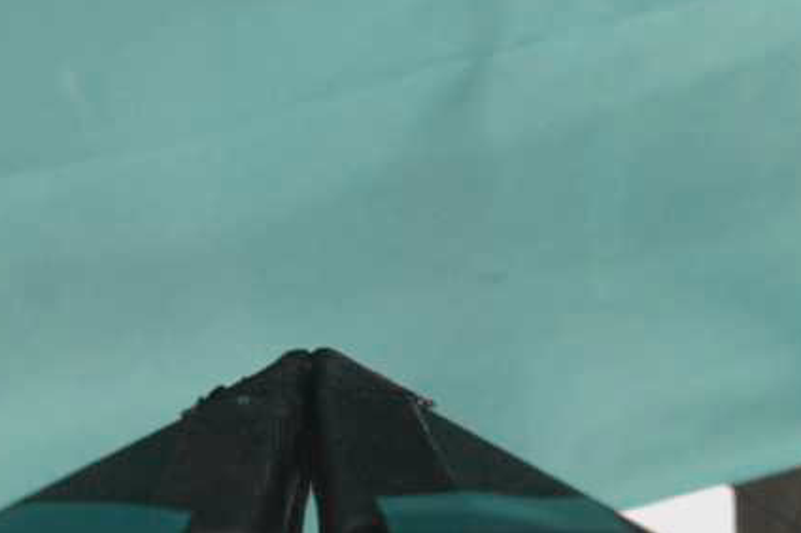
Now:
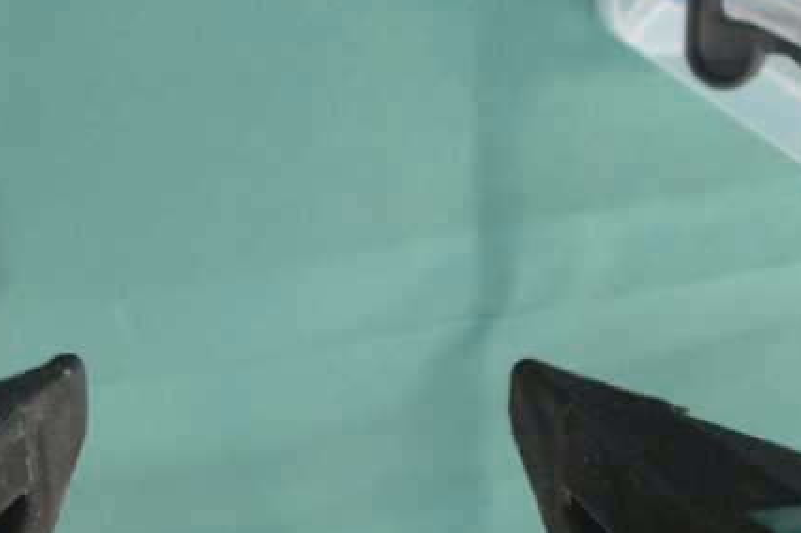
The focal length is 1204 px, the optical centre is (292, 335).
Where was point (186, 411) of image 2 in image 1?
[157, 189]
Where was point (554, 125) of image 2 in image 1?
out of view
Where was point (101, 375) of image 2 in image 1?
[57, 154]
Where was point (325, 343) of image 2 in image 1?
[304, 98]
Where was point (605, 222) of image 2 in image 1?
out of view
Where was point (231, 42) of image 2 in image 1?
out of view
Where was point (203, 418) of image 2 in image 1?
[177, 197]
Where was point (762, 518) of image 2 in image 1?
on the gripper
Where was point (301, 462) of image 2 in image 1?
[291, 240]
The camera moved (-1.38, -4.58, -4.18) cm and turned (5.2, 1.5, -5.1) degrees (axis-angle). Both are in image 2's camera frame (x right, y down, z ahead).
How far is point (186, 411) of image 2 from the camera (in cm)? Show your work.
Same point in image 1: (157, 189)
Lens distortion: small
Without the rotation = (157, 189) rotated by (-5.2, -1.5, 5.1) degrees = (135, 286)
Shift in y = 286 - 411 = -125 px
Pixels from centre = 286 - 335 = -49 px
Depth = (focal length * move down - pixels from centre * move ahead) / shift = (1204 * (-4.58) - (-49) * (-4.18)) / (-125) = (-5514.32 - 204.82) / (-125) = -5719.14 / (-125) = 45.8 cm
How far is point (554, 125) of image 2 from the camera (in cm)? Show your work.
Same point in image 1: out of view, so can't triangulate
Estimated depth ~ 43.5 cm
